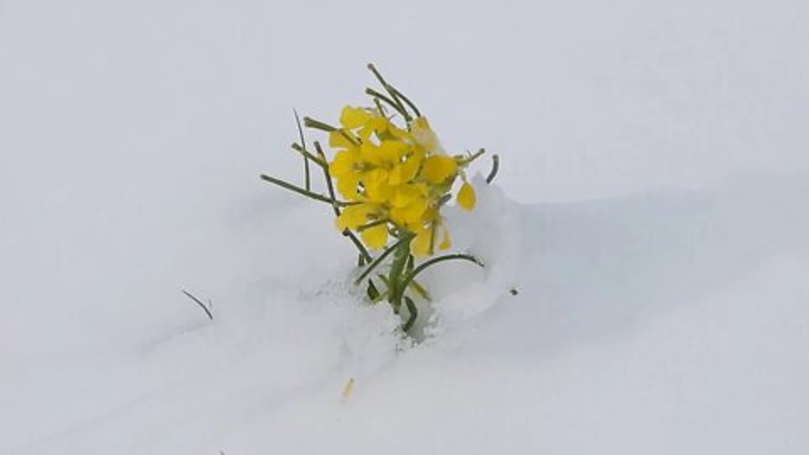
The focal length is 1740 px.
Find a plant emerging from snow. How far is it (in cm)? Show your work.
Location: (390, 192)
Endpoints: (369, 64), (410, 327)
Apparent size = sqrt((410 - 369)^2 + (327 - 64)^2) = 266 px
Physical size: about 7.8 cm
Distance = focal length * physical size / apparent size = 1740 * 7.8 / 266 = 51.0 cm
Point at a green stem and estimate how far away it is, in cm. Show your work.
Location: (337, 208)
Endpoints: (316, 140), (366, 262)
Apparent size = sqrt((366 - 316)^2 + (262 - 140)^2) = 132 px
Physical size: about 4.1 cm
Distance = focal length * physical size / apparent size = 1740 * 4.1 / 132 = 54.0 cm
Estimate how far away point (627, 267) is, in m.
0.566
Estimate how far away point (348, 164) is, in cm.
50.5
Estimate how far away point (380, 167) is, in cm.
49.9
